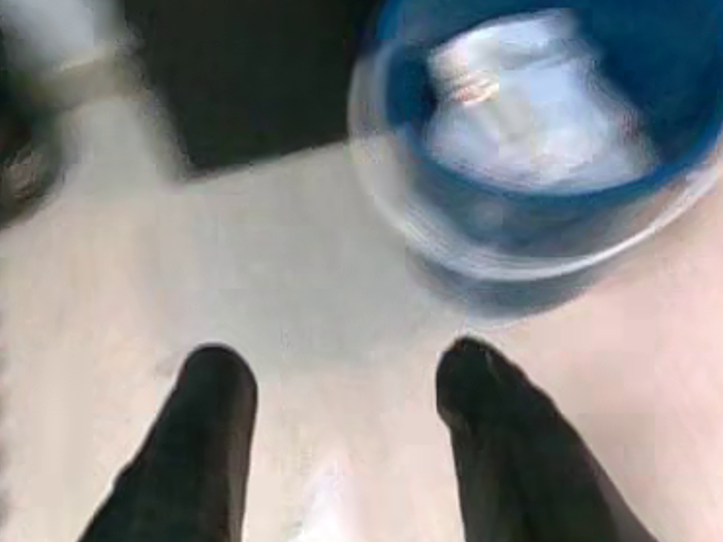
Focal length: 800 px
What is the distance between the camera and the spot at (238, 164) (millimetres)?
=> 942mm
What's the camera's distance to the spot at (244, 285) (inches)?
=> 34.1in
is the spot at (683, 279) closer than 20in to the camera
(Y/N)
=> N
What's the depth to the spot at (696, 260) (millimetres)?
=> 886mm
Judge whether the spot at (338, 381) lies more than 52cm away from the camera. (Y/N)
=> Y
